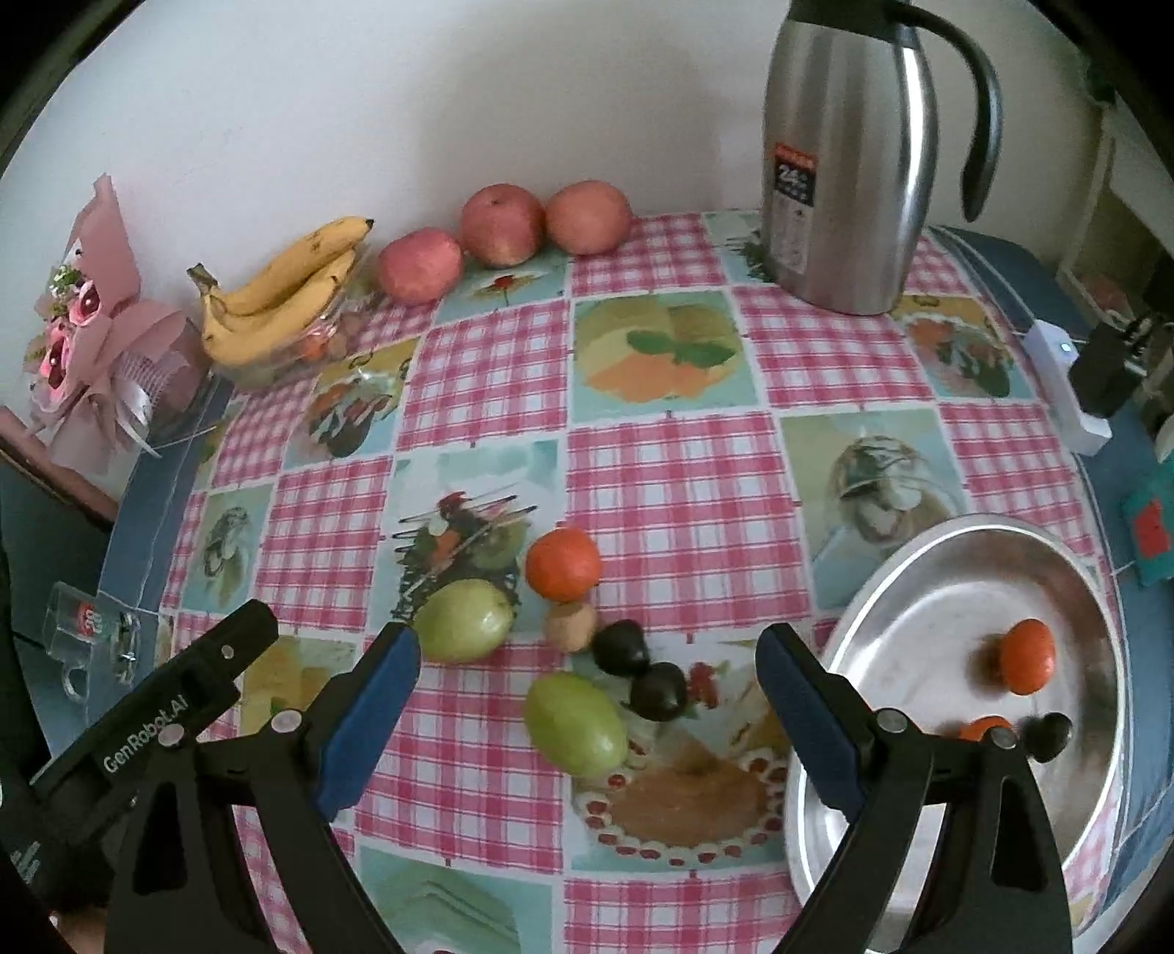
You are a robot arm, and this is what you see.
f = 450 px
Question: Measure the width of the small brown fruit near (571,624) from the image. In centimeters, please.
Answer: 2.5 cm.

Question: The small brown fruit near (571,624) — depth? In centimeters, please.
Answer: 19.7 cm.

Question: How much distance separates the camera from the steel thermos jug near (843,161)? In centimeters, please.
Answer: 17.6 cm.

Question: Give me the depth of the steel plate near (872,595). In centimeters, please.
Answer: 16.3 cm.

